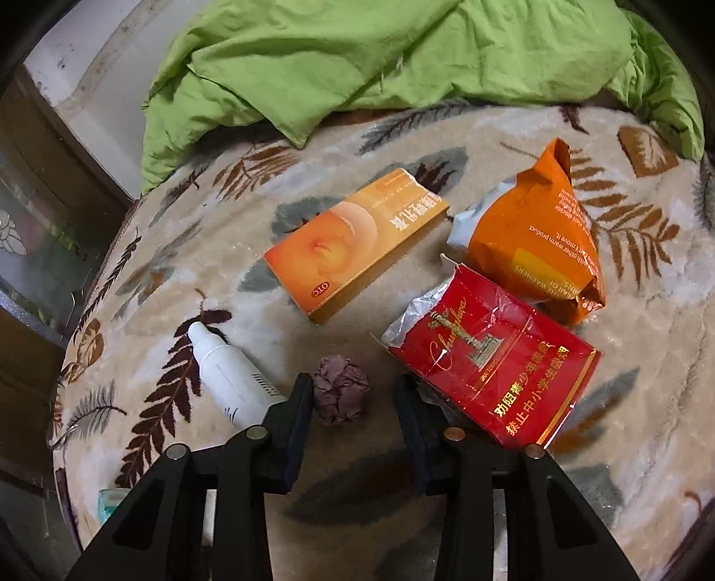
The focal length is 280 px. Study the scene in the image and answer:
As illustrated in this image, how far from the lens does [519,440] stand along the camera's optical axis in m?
0.075

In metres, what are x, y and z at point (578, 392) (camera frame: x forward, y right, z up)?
(0.073, 0.084, -0.031)

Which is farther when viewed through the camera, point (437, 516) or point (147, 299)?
point (147, 299)

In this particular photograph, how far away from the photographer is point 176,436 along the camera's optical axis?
14.3cm

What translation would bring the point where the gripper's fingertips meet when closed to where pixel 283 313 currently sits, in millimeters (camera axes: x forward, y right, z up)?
(32, -43, 33)

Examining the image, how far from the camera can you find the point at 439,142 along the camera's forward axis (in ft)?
0.665

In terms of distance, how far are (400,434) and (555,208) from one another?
0.113 meters

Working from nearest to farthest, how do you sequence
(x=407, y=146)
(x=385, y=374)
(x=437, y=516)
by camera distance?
(x=437, y=516), (x=385, y=374), (x=407, y=146)

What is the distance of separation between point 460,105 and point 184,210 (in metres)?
0.374

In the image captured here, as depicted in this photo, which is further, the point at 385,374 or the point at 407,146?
the point at 407,146

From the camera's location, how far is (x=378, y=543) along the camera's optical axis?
0.087 meters

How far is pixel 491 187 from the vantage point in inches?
6.30

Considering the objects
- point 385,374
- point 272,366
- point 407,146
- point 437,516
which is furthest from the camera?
point 407,146

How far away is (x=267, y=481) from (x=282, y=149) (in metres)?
0.332

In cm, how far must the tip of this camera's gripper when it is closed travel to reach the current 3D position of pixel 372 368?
1.1

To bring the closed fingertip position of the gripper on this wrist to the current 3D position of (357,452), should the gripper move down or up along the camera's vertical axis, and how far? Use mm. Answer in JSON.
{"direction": "down", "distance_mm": 29}

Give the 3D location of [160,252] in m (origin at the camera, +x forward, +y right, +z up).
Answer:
(0.275, -0.239, 0.069)

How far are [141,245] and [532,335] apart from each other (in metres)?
0.476

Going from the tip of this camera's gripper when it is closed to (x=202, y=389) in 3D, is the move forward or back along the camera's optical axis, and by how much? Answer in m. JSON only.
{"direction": "forward", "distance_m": 0.026}

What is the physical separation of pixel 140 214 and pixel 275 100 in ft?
1.243

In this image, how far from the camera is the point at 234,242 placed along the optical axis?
214 mm

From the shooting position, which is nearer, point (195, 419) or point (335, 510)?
point (335, 510)

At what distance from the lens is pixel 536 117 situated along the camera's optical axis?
7.49 inches

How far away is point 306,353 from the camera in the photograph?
14.5 cm

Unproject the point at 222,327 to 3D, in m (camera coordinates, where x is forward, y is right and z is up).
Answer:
(0.172, -0.088, -0.013)

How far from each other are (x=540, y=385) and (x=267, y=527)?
142 millimetres

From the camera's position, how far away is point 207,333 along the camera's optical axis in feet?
0.502
